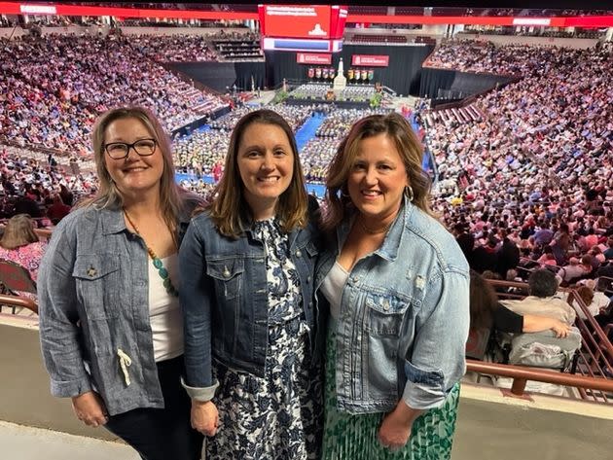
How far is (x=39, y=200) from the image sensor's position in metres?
7.46

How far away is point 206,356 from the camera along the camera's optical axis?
1275 mm

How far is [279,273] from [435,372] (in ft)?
1.58

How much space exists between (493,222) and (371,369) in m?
7.13

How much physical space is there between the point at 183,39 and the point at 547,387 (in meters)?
33.0

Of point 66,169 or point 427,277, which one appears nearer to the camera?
point 427,277

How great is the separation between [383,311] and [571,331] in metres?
1.16

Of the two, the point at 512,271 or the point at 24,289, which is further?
the point at 512,271

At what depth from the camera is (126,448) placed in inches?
85.7

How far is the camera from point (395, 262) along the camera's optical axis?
45.2 inches

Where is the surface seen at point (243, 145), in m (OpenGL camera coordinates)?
(-0.16, 0.21, -1.14)

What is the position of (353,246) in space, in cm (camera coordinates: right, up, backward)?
(13, -5, -125)

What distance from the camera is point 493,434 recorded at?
182 centimetres

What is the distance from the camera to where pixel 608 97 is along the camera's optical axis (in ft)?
51.9

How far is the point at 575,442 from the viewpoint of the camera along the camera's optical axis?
1.75 m

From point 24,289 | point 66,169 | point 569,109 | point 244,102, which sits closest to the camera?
point 24,289

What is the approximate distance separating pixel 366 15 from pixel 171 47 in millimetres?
14678

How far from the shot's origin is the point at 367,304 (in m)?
1.16

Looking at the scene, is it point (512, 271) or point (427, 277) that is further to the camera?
point (512, 271)

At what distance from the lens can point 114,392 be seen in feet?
4.42

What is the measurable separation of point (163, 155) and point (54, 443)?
175 centimetres

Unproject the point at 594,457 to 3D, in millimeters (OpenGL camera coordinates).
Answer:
(1144, -906, -1779)

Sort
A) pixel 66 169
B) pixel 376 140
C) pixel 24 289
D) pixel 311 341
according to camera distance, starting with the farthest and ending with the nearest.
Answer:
1. pixel 66 169
2. pixel 24 289
3. pixel 311 341
4. pixel 376 140
